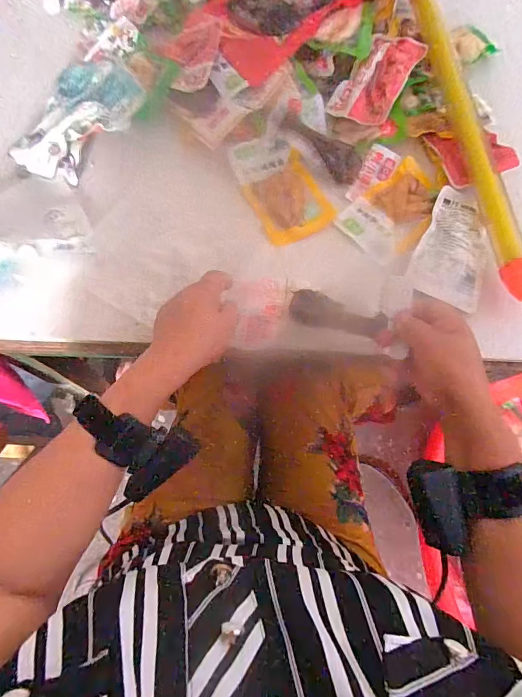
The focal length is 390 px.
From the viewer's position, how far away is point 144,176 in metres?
0.456

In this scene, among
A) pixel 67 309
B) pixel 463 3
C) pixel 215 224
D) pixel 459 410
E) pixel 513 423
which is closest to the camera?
pixel 459 410

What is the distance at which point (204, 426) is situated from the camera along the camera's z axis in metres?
0.464

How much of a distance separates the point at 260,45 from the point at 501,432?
0.491 m

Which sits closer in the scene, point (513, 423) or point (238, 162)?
point (238, 162)

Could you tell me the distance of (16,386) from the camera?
1.714ft

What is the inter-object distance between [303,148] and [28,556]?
1.542 feet

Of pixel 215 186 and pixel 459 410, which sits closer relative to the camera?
pixel 459 410

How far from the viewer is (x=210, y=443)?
46.1cm

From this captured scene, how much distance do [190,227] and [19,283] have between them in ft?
0.613

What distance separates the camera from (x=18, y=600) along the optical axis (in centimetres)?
24.2

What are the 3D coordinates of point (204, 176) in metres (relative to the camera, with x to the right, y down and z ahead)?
(-0.066, -0.202, 0.459)

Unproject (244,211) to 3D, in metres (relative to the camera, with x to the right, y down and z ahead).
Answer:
(-0.019, -0.157, 0.446)

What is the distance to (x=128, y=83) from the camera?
46.4 centimetres

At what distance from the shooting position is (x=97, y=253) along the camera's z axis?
0.422 m

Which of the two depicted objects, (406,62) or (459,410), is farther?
(406,62)

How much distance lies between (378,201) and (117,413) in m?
0.368

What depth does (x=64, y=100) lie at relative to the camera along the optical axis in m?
0.473

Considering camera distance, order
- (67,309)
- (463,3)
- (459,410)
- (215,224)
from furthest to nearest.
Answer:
(463,3) > (215,224) > (67,309) > (459,410)

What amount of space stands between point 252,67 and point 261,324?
1.024ft

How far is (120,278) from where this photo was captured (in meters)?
0.418

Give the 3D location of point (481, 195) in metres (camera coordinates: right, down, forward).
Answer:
(0.246, -0.171, 0.434)

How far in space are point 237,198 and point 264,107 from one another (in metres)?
0.118
